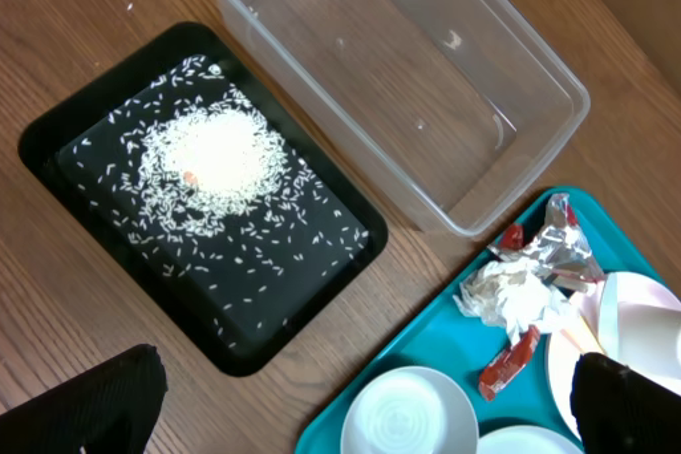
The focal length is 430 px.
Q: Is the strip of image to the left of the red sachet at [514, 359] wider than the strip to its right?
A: yes
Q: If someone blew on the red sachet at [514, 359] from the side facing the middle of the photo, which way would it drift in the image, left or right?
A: right
